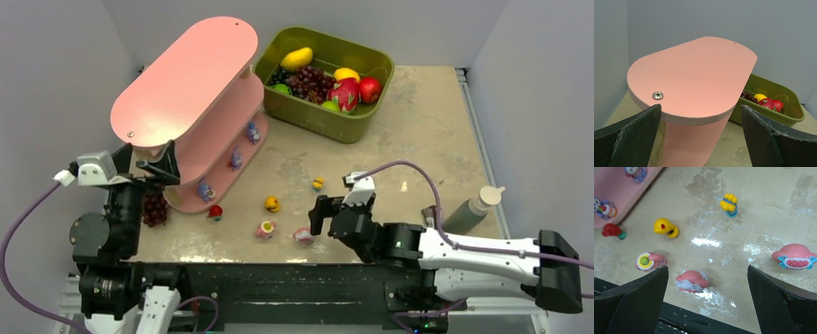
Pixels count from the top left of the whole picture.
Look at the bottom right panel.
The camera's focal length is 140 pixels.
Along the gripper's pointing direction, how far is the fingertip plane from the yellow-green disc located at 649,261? 7.1cm
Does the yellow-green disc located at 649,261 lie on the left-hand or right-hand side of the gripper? left
